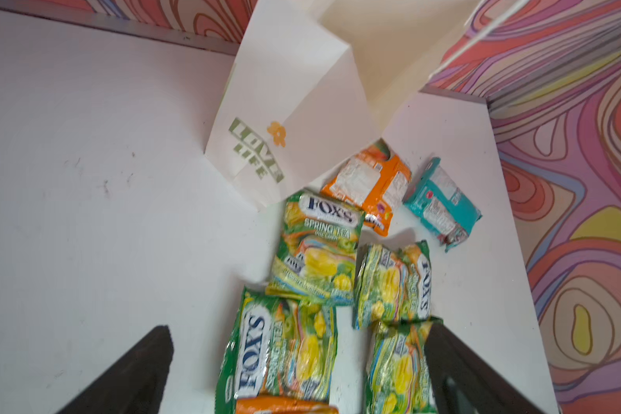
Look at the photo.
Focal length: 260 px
Query: If this photo were mirrored horizontally, which would appear on the left, the green packet located at (280, 355) or the green snack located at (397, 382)?
Result: The green snack
Query: Holding the green snack still, which way must the gripper be shifted, right or left as the camera sees it, to end up at the green snack?
Result: Right
